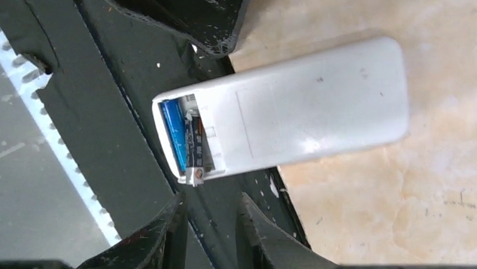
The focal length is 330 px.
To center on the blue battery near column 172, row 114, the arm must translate left.
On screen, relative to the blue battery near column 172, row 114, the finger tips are lower.
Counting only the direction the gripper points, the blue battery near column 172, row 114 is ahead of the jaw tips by 5 cm.
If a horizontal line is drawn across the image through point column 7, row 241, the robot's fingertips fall above it.
